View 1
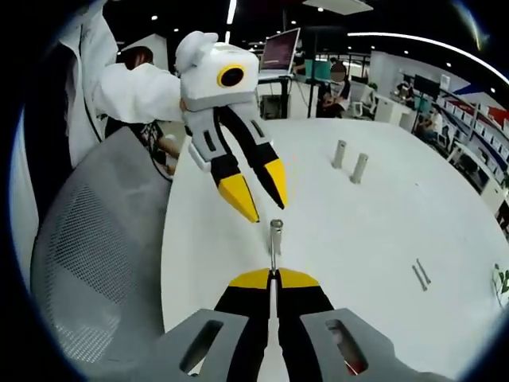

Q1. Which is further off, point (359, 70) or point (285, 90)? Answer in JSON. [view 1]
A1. {"answer": "point (359, 70)"}

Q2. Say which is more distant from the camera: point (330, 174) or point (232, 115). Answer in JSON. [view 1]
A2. {"answer": "point (330, 174)"}

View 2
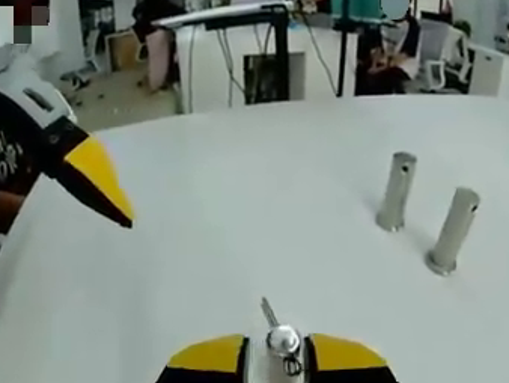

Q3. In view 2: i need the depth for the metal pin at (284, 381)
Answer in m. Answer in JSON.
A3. {"answer_m": 0.120}

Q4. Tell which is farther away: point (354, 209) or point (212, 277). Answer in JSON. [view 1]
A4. {"answer": "point (354, 209)"}

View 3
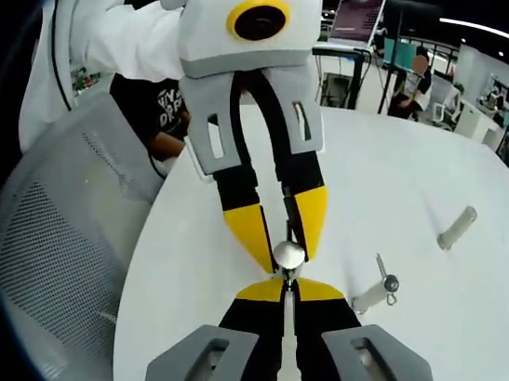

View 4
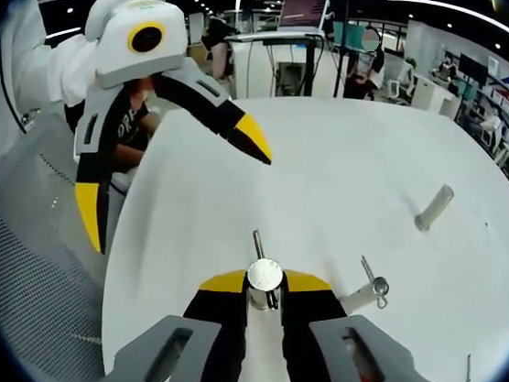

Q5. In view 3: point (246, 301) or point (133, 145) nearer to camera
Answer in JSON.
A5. {"answer": "point (246, 301)"}

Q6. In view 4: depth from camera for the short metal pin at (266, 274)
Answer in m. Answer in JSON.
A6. {"answer_m": 0.100}

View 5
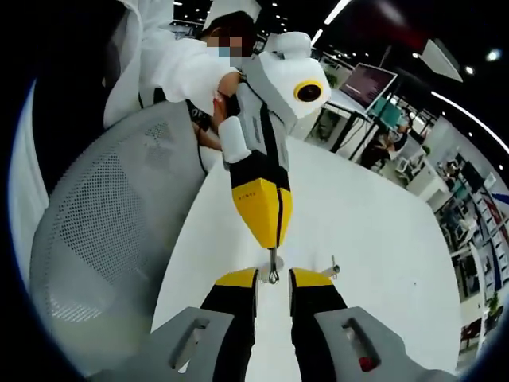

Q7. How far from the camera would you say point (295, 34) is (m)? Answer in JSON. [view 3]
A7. {"answer_m": 0.075}

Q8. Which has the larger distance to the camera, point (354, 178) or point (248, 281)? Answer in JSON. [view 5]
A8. {"answer": "point (354, 178)"}

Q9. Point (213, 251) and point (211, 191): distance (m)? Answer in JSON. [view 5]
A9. {"answer_m": 0.121}

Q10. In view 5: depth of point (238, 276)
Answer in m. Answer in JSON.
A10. {"answer_m": 0.097}

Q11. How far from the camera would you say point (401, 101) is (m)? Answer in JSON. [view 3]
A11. {"answer_m": 1.592}

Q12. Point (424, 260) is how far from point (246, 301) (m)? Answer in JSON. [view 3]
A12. {"answer_m": 0.208}

